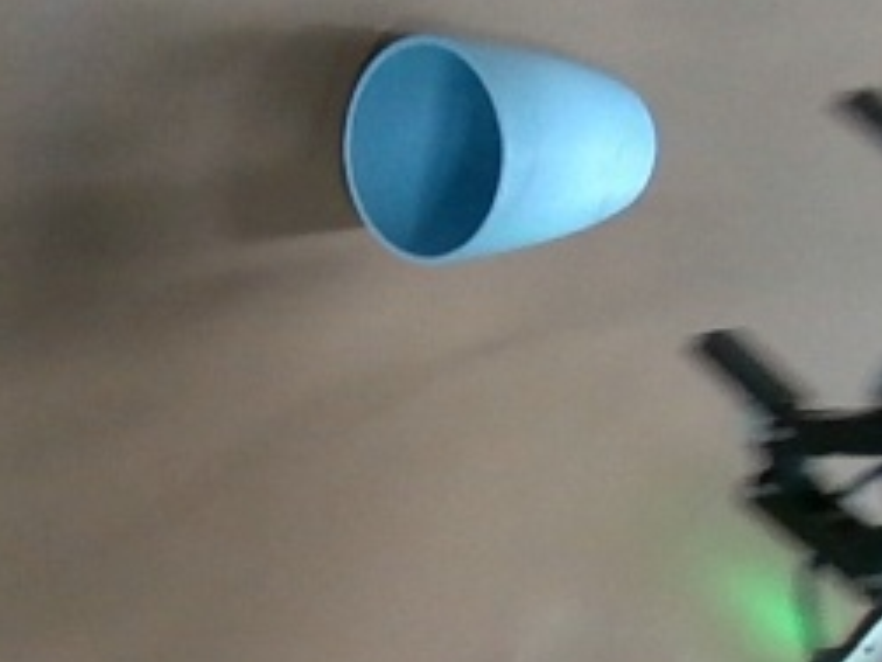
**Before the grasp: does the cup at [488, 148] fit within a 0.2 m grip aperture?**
yes

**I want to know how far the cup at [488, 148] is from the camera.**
Close to 19.3 in.

